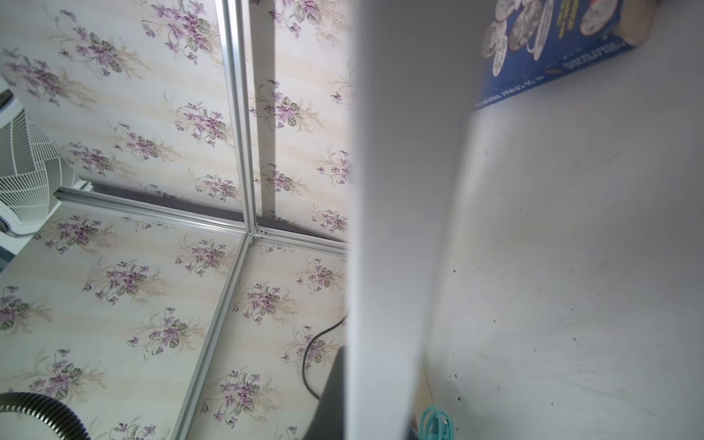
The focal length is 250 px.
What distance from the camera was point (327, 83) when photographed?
529mm

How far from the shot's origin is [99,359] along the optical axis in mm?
609

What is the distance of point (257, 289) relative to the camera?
800 mm

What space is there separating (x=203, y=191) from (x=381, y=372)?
37.21 inches

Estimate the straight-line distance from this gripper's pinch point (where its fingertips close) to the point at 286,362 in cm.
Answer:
73.9

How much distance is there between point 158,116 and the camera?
0.629 meters

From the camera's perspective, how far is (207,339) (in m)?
0.669

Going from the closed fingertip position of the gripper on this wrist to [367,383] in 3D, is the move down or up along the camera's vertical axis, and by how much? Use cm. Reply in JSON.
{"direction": "up", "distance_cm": 1.9}

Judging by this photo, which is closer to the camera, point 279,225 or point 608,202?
point 608,202

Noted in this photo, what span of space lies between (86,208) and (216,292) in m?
0.483

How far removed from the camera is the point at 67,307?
2.107 feet

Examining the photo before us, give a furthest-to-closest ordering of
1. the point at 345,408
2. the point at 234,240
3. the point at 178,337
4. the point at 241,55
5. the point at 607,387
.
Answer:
1. the point at 234,240
2. the point at 178,337
3. the point at 241,55
4. the point at 607,387
5. the point at 345,408

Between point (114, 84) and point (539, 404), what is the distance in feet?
2.967

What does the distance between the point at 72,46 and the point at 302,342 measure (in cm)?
85.3

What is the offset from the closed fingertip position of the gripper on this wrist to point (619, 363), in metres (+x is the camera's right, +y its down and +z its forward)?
(0.162, 0.032, 0.055)

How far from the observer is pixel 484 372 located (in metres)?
0.249

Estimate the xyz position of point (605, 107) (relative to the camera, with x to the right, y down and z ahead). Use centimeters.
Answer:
(19.1, -7.9, 18.6)

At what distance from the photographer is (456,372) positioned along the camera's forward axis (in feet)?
0.947

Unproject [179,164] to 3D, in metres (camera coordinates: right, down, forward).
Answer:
(-0.532, -0.154, 0.747)

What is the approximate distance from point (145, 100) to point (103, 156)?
0.992ft

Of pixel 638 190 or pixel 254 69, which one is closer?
pixel 638 190

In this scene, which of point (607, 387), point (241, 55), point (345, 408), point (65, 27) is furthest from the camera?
point (65, 27)

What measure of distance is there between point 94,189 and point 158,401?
67.3 centimetres

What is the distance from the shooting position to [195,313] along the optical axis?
0.716 meters

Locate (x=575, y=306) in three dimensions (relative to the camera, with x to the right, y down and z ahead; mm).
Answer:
(161, 60, 179)

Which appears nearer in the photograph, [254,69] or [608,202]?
[608,202]

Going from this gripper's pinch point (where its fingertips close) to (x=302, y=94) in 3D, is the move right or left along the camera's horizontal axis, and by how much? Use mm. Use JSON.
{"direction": "left", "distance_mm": 116}
